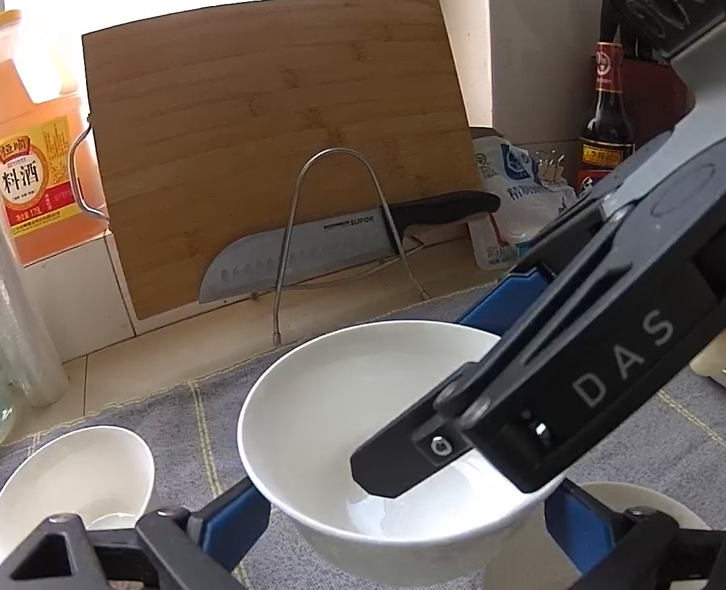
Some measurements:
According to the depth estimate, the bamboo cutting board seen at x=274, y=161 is 42.5 centimeters from the camera.
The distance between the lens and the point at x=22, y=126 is 36.6 centimeters.
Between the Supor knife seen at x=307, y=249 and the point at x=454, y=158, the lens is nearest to the Supor knife seen at x=307, y=249.
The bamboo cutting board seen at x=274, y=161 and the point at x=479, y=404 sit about 37.4 centimeters from each other.
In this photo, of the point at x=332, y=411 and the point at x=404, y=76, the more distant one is the point at x=404, y=76.
